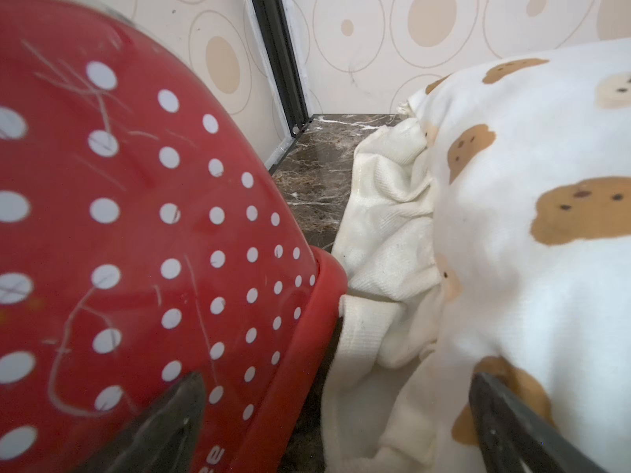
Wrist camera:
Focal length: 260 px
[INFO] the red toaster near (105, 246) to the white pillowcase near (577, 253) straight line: 6.0 in
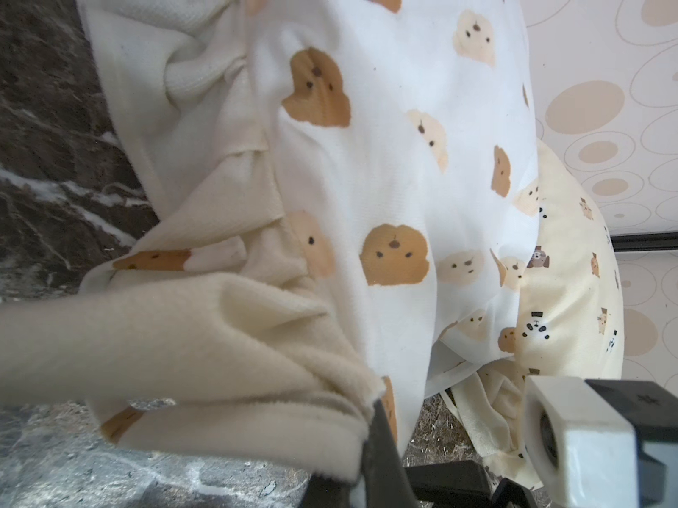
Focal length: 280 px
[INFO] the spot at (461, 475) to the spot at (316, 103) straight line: 7.2 in
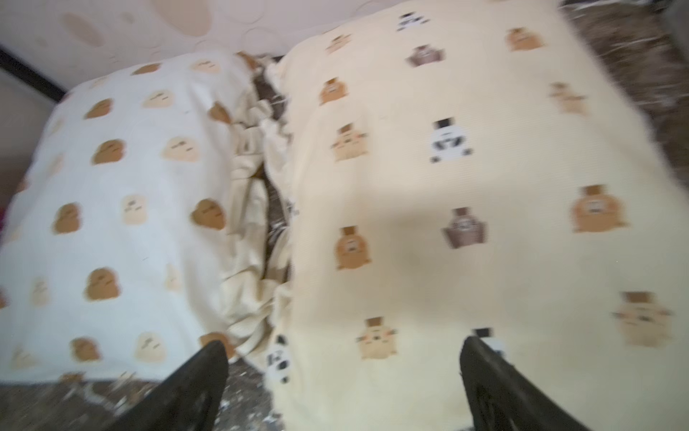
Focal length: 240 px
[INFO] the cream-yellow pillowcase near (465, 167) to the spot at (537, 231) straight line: 2.5 in
